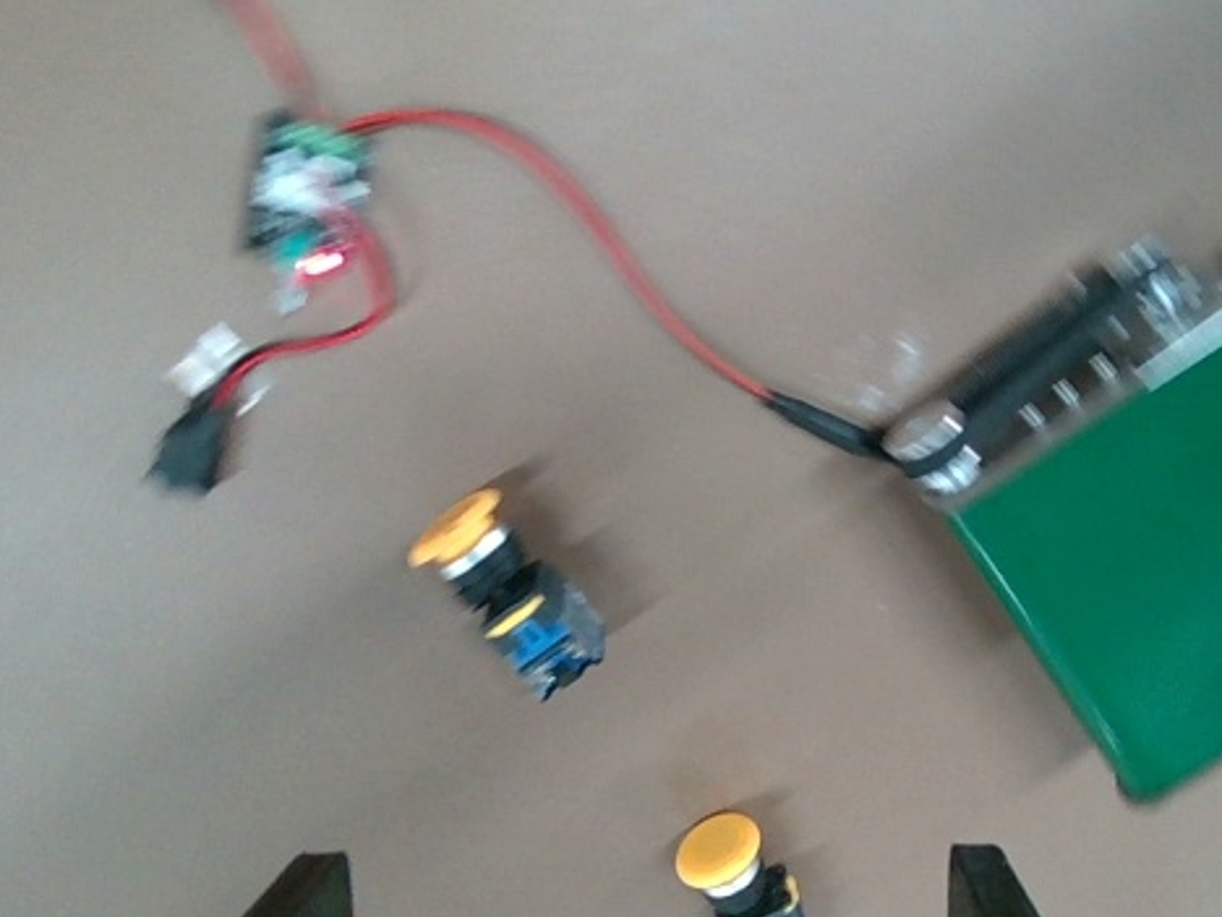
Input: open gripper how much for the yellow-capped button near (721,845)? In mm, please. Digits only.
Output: 39
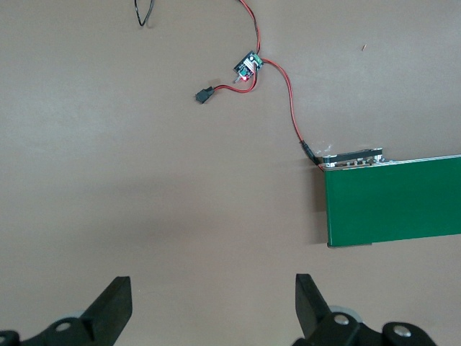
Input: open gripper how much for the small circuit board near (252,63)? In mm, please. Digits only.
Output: 35
